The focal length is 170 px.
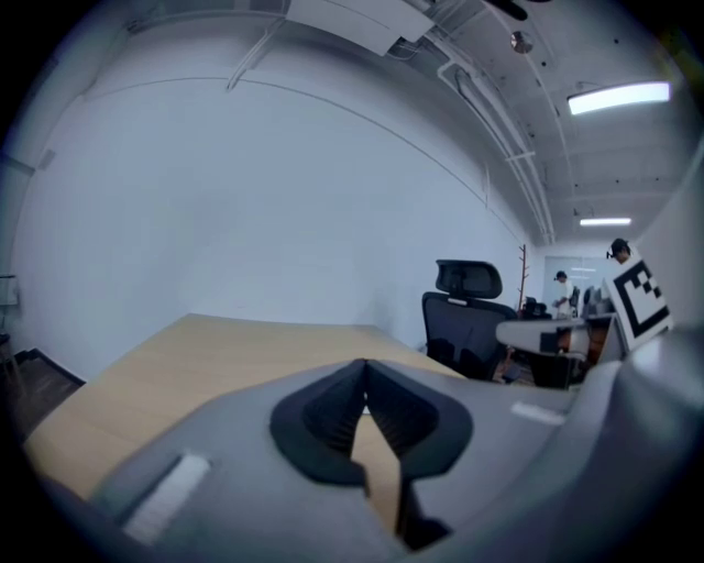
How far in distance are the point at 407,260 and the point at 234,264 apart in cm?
101.3

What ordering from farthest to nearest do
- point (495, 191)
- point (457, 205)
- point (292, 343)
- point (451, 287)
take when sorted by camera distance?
point (495, 191) → point (457, 205) → point (451, 287) → point (292, 343)

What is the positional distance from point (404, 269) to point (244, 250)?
94.0 cm

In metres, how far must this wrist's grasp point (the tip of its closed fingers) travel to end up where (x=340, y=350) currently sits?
0.540

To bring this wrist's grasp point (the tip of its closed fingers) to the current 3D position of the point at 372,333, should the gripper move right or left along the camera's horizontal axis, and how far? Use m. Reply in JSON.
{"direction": "right", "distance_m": 0.077}

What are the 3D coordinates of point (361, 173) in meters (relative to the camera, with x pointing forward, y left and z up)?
(0.925, -0.032, 0.665)

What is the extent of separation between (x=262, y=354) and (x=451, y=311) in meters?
0.851

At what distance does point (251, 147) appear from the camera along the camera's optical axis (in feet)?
2.139

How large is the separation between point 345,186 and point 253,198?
0.506 m

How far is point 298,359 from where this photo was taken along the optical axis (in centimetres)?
48.3

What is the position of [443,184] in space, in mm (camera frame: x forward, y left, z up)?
(1263, -783, 860)

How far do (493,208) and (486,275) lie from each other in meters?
1.908

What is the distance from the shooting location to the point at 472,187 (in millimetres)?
1493

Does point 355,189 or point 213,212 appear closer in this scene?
point 213,212

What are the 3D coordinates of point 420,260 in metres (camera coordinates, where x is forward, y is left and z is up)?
(1.154, -0.468, 0.146)

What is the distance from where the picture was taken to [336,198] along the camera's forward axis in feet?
2.845

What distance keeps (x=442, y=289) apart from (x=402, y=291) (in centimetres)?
32.0

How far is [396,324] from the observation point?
3.569ft

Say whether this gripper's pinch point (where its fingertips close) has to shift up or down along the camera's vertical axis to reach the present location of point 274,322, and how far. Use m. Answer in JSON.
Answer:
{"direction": "down", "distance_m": 0.156}

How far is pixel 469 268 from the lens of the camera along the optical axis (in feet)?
2.155

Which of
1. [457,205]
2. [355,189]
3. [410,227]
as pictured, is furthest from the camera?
[457,205]

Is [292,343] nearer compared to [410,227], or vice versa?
[292,343]

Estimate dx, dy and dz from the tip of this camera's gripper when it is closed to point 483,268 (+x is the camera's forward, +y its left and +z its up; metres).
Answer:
(0.507, -0.543, 0.102)

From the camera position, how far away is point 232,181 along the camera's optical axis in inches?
25.08

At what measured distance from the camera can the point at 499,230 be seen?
6.031 feet

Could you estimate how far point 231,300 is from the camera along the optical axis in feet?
2.220

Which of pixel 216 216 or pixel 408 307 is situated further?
pixel 408 307
